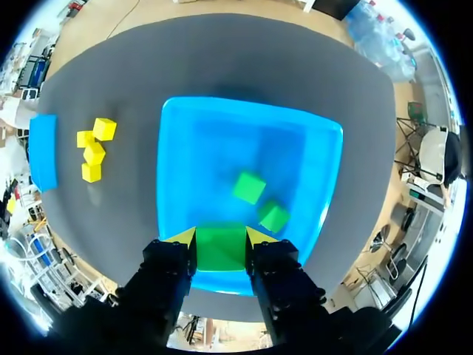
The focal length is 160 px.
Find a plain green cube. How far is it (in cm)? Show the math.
Location: (248, 188)
Edge pixels: (237, 181), (262, 193)
Apparent size = sqrt((262 - 237)^2 + (193 - 181)^2) = 28 px
Real size ≈ 3.1 cm
Distance = focal length * real size / apparent size = 160 * 3.1 / 28 = 17.7 cm
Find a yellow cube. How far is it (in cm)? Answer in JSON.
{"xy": [104, 126], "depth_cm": 18.0}
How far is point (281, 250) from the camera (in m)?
0.081
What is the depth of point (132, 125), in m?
0.204
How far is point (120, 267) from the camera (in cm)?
28.7
